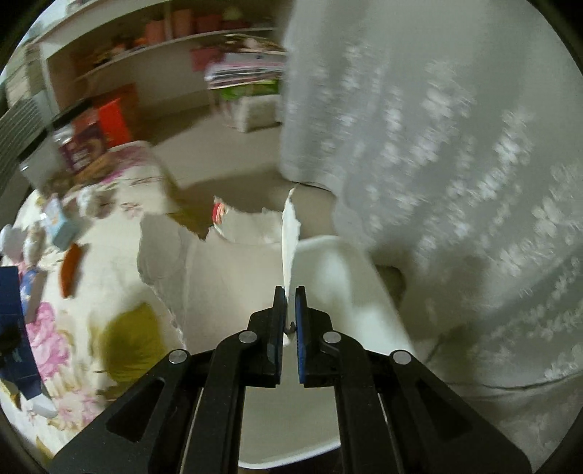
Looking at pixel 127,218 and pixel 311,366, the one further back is pixel 127,218.
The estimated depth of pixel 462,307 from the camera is 24.7 cm.
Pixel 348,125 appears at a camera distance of 47.9 cm.
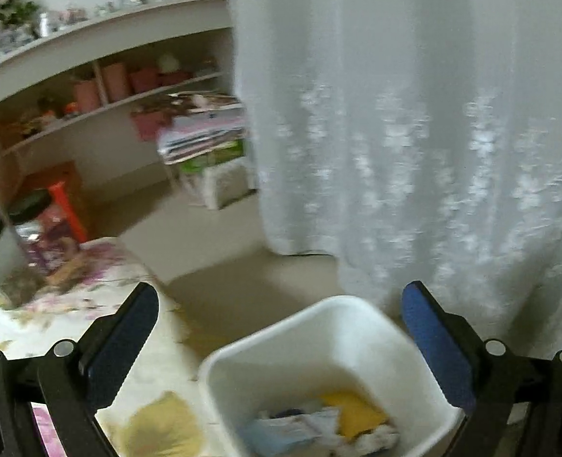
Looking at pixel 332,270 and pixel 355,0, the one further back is pixel 332,270.
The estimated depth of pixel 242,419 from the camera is 39.3 cm.
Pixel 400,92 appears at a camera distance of 33.3 cm.
